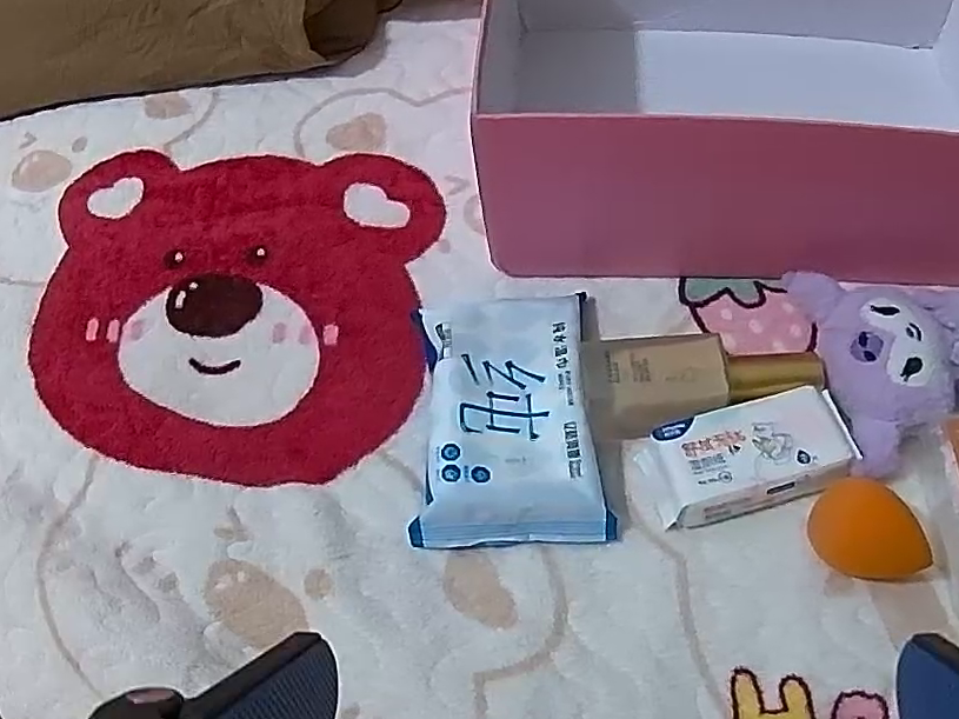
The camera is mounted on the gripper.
<question>If the robot visits the beige bottle at column 681, row 377 first and then the orange sponge at column 870, row 532, which way does it travel between them, left or right?</question>
<answer>right</answer>
<question>If the blue wipes pack at column 507, row 426 tows the orange sponge at column 870, row 532 behind it, which way is the pair heading in the image, left or right?</question>
<answer>left</answer>
<question>If I put my fingers on the right side of the purple plush at column 911, row 365, from the camera's view, are they between the purple plush at column 911, row 365 and the blue wipes pack at column 507, row 426?</question>
<answer>no</answer>
<question>If you pull the small white tissue pack at column 746, row 459 toward the centre of the photo, on which side of it are you, left or right?</question>
<answer>left</answer>
